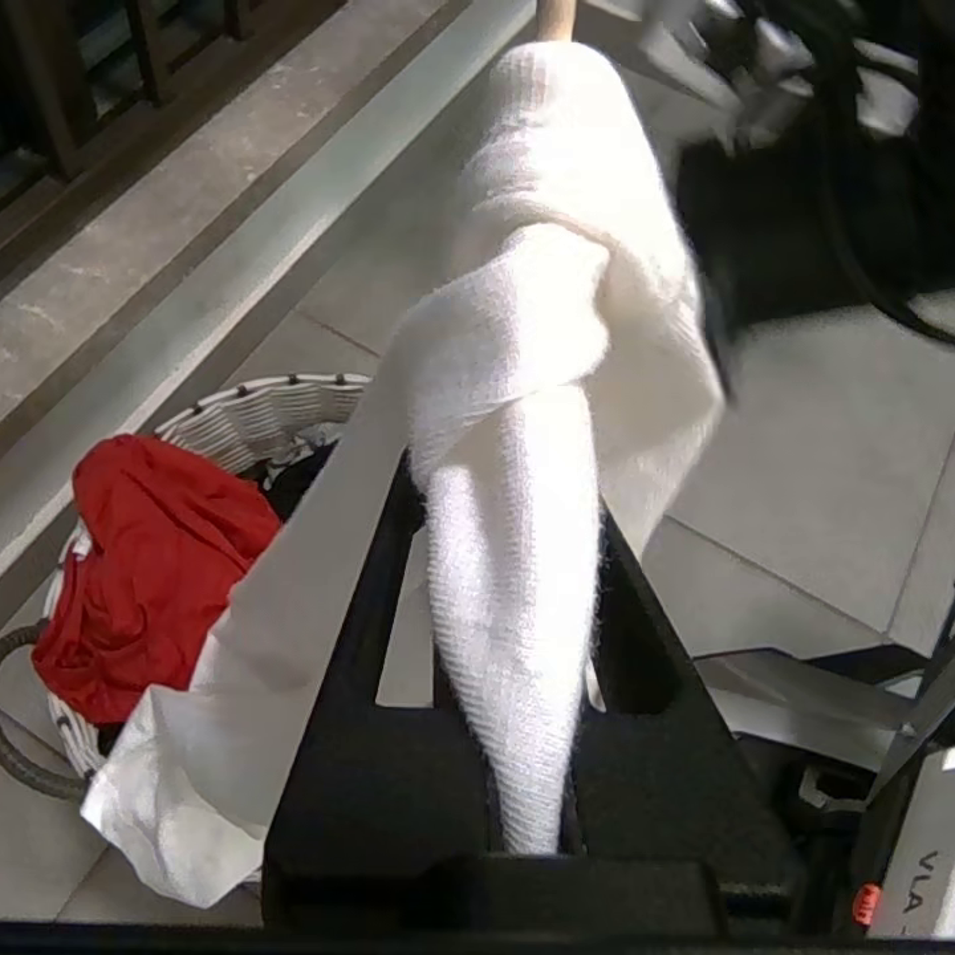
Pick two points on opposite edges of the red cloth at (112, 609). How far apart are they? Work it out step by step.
Real span ≈ 19.6 cm
Endpoints: (62, 698), (201, 456)
Span in the image = √((201 - 62)² + (698 - 456)²) = 279 px
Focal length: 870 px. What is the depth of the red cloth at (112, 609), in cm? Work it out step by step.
Distance = focal length × real span / span in the image = 870 × 19.6 / 279 = 61.1 cm
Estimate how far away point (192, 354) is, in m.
1.003
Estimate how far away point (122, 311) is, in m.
0.817
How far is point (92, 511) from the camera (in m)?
0.616
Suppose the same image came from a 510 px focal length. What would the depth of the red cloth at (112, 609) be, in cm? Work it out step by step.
Distance = focal length × real span / span in the image = 510 × 19.6 / 279 = 35.8 cm
